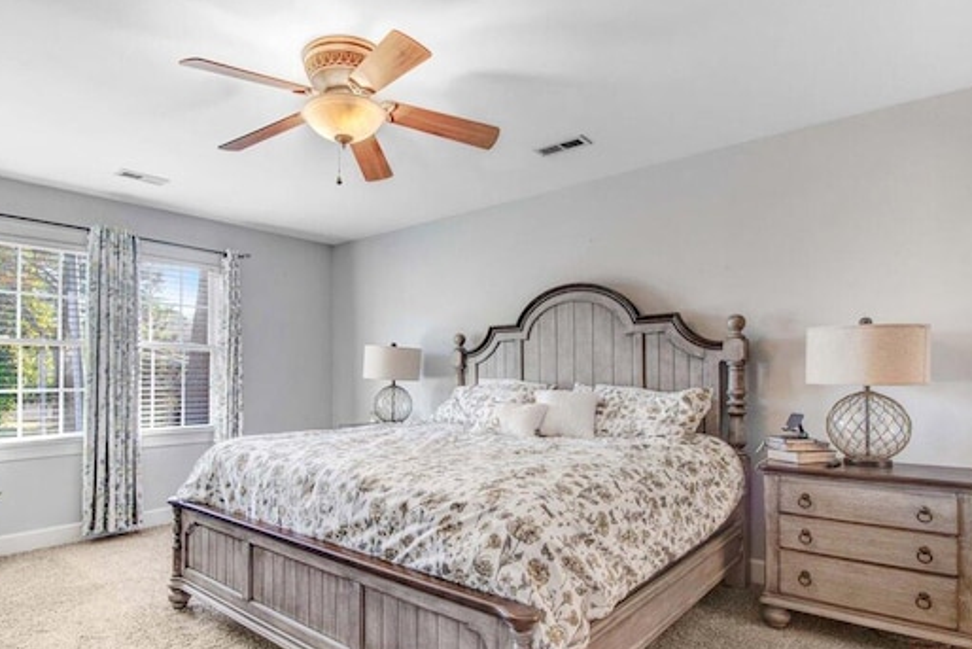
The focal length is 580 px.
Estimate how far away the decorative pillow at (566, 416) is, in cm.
346.9
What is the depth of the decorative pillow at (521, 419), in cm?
349.4
